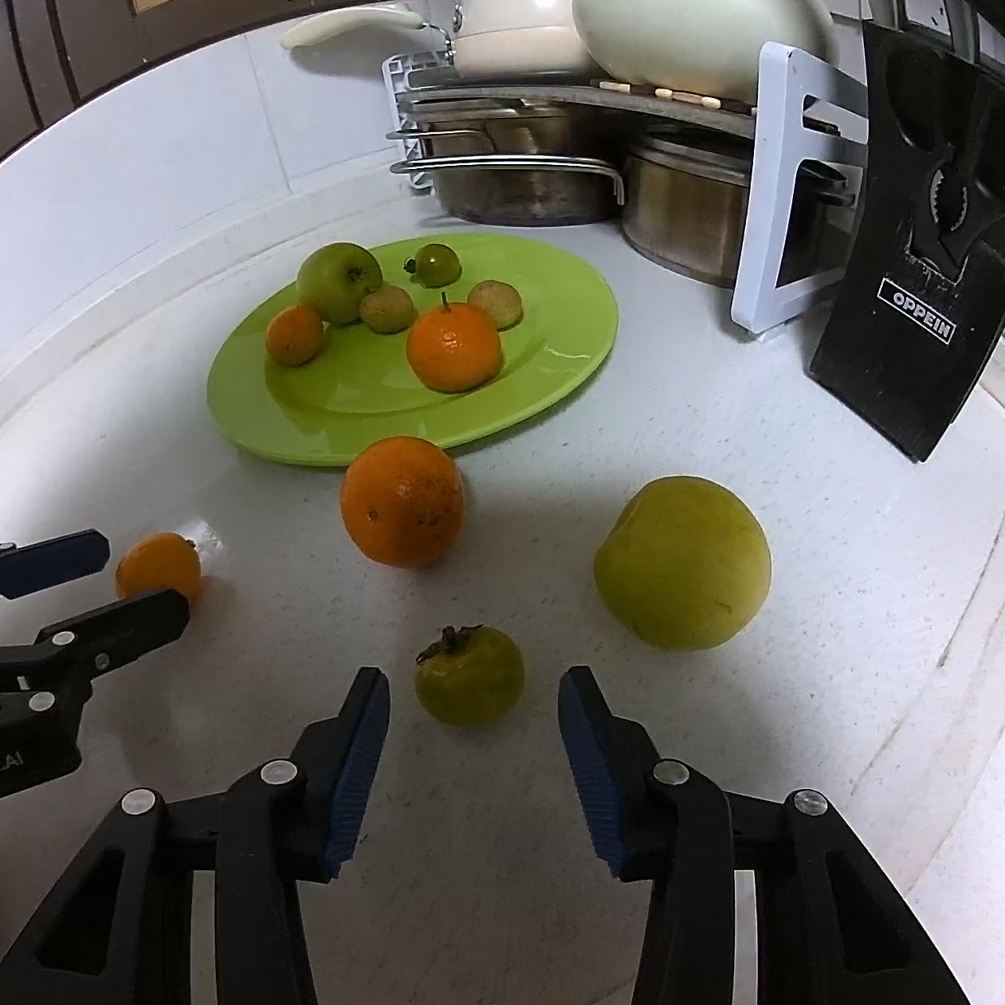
Give me the width of the round orange at column 402, row 500, please. Answer in centimetres. Round it. Write numbers in words.
=> four centimetres
Compute the depth of the yellow fruit at column 685, row 561 in camera coordinates. Answer in centimetres. Round it. Write numbers in words.
=> eleven centimetres
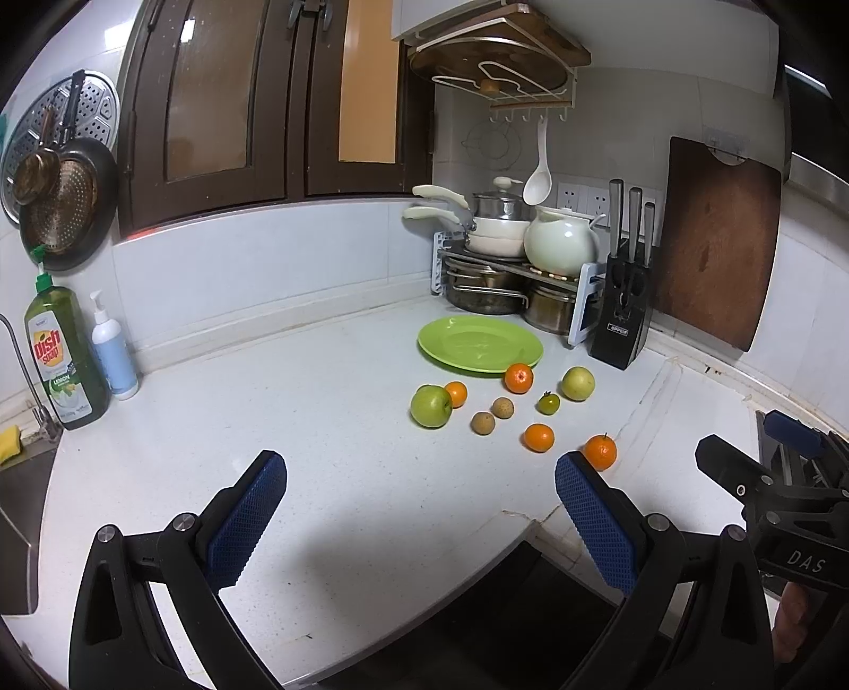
Give me the width of the green apple at column 431, row 406, please. Answer in centimetres. Round it. Write numbers in words.
=> five centimetres
Compute the depth of the green plate in camera coordinates. Answer in centimetres. Round it. Write numbers in words.
=> fifty-nine centimetres
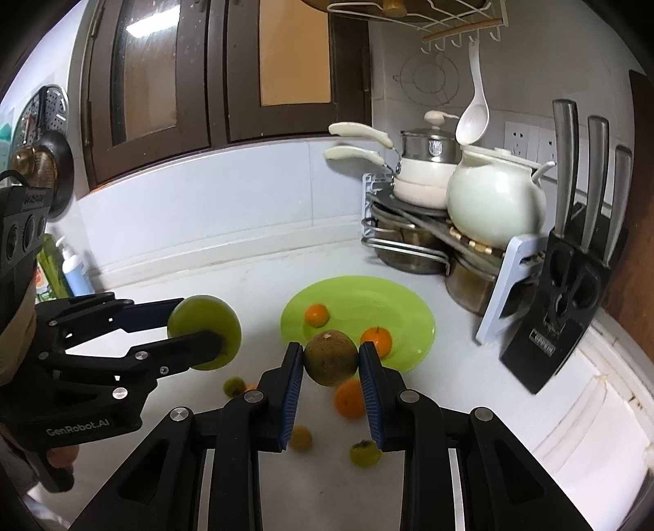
Give me the width of the brown round fruit at column 330, row 358, please. Answer in centimetres. Round it. Write numbers in words.
=> three centimetres
Compute the depth of the brown round fruit at column 330, row 358 in camera coordinates. Answer in centimetres. Round it. Write numbers in words.
=> eleven centimetres
